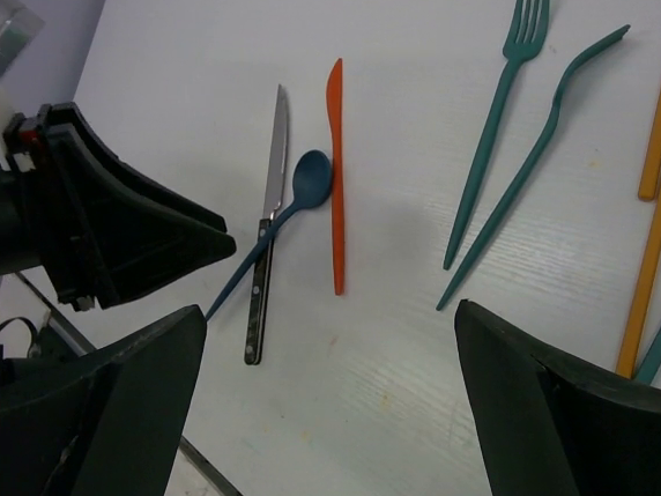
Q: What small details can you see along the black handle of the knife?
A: Small silver rivets
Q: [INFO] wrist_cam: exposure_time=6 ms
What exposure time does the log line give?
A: The log line gives an exposure time of 6 ms.
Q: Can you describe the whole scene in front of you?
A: A pale, slightly stained tabletop has several pieces of cutlery spread over it, including a knife with a black handle, a blue spoon, an orange knife and a teal fork. More teal and yellow-orange utensils lie towards the right, some cut off by the edge of the view. Black gripper parts reach in from the left and the bottom.
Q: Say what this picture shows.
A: It shows colourful cutlery scattered on a pale table, with black gripper parts in the foreground.
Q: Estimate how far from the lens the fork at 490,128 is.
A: around 265 millimeters
